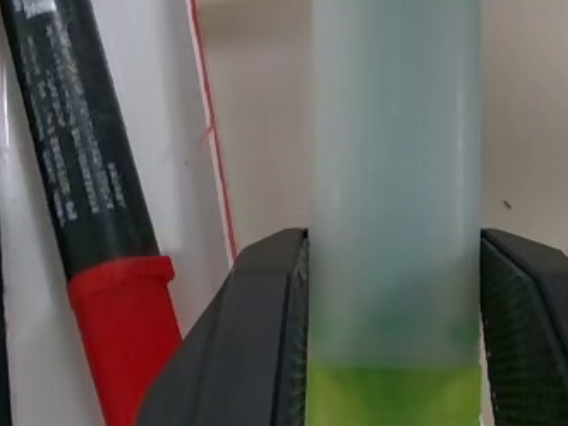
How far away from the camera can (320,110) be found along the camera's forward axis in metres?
0.106

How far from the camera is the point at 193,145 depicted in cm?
14.4

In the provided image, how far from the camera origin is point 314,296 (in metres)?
0.103

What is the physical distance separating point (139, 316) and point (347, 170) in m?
0.048

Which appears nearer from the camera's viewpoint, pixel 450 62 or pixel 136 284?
pixel 450 62

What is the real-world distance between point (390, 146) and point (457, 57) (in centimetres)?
1.7

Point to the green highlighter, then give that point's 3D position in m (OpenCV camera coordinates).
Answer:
(397, 220), at (0.016, 0.001, 0.097)

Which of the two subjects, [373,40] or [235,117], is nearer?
[373,40]

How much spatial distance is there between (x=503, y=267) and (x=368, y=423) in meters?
0.031

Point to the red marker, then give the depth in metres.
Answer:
(74, 133), 0.132 metres

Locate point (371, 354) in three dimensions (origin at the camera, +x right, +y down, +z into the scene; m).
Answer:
(0.013, 0.020, 0.098)

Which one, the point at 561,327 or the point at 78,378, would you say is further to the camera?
the point at 78,378

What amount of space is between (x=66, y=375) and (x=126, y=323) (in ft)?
0.057

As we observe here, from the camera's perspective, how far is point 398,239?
97 millimetres

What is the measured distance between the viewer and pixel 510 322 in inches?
3.31

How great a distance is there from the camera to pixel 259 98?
14.5 cm

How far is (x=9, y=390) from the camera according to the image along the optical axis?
128 mm

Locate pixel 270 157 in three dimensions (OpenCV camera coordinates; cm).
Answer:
(-0.3, -1.1, 14.0)

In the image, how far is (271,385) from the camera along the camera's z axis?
0.065 meters
